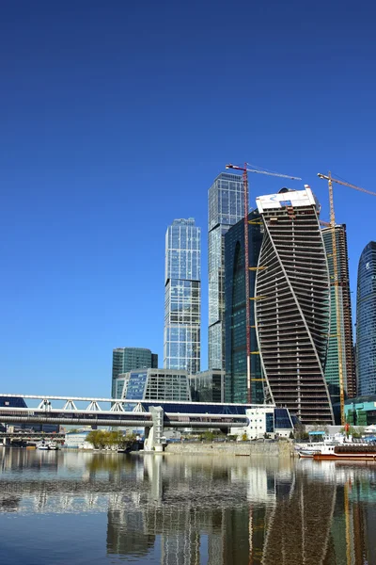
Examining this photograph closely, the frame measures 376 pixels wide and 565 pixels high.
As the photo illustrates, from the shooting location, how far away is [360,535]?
49.4m

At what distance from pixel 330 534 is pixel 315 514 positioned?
10919mm

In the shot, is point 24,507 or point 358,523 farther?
point 24,507

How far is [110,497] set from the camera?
77.1 metres

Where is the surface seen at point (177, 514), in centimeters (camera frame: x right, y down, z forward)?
(-116, 2497, 6141)

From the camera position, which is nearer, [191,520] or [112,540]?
[112,540]

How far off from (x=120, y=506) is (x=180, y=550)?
2488 centimetres

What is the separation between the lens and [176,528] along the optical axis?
53156mm

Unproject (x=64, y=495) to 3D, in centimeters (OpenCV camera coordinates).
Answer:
(-1728, 2977, 7969)

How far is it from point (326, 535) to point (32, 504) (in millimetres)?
37225

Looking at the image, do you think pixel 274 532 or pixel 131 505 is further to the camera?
pixel 131 505

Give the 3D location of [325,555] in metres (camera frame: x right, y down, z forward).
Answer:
(10.35, 20.46, 42.84)

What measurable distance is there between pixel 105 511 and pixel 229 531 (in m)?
18.2

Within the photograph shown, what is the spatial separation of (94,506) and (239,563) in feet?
106

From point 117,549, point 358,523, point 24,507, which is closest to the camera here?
point 117,549

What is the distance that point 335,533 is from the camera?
5038 centimetres

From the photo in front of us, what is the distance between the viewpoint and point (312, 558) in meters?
41.8

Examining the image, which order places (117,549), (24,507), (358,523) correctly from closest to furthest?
(117,549) → (358,523) → (24,507)

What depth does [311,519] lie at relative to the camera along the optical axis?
2267 inches

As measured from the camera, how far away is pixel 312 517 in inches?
2313

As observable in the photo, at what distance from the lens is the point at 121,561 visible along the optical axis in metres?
41.7

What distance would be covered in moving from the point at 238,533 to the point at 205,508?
16.3 metres

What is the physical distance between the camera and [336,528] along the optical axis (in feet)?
173
